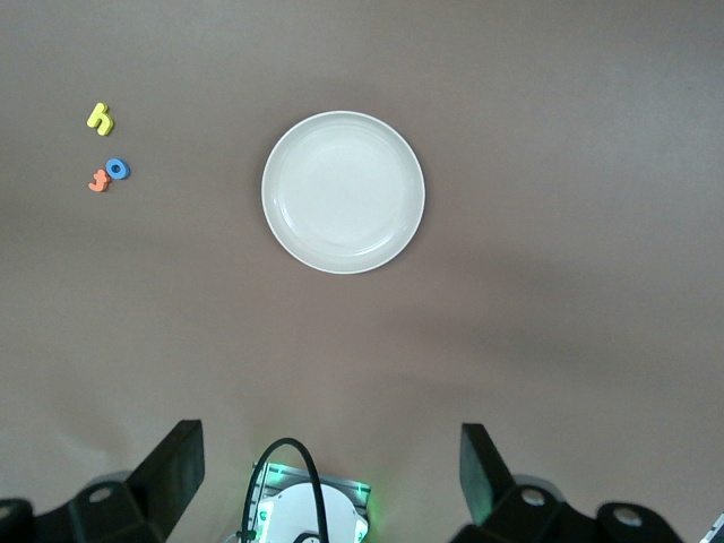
The forward offset of the beige plate at 343,194 from the gripper's fingertips along the tool axis is 0.404 m.
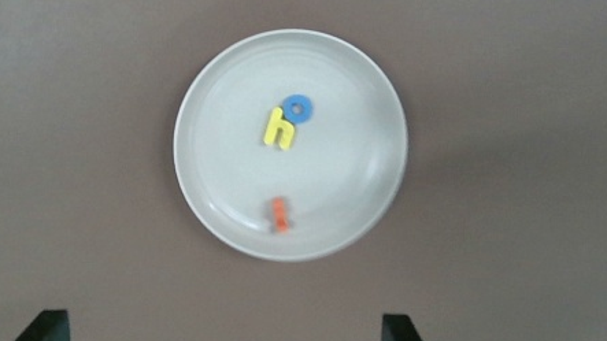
The forward offset of the beige plate at 351,122 from the gripper's fingertips along the tool axis is 0.308 m.
